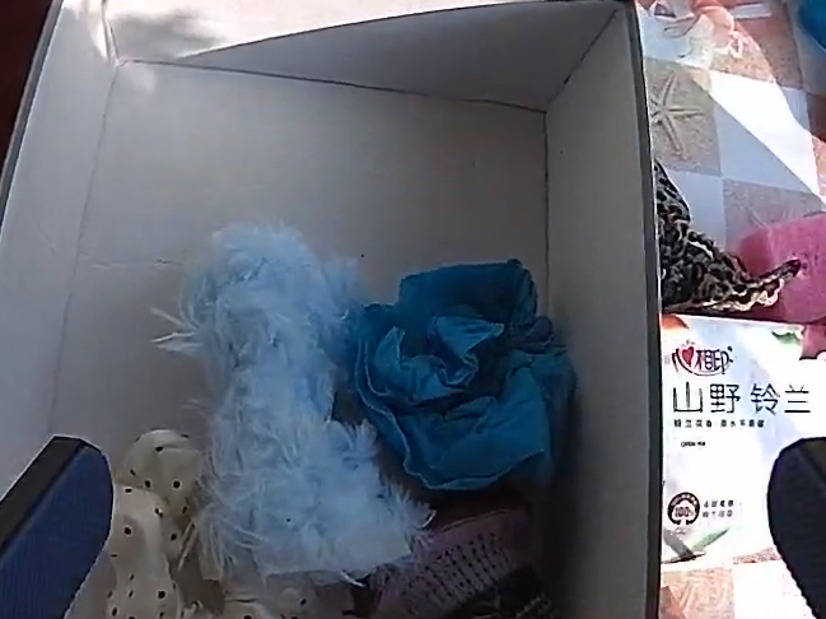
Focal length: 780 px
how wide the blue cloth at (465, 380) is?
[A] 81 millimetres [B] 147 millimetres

[A] 81 millimetres

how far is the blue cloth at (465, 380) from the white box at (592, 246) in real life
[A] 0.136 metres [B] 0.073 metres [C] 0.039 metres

[B] 0.073 metres

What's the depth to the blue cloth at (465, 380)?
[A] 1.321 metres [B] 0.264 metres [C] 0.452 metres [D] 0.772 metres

[B] 0.264 metres

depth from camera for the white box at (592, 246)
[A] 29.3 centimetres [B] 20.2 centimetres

[A] 29.3 centimetres

